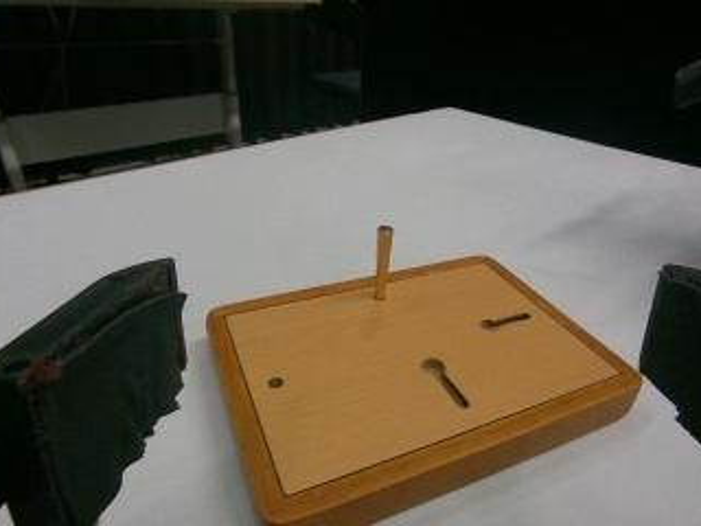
[INFO] pixel of the upright peg: (382, 261)
[INFO] wooden board pixel: (419, 380)
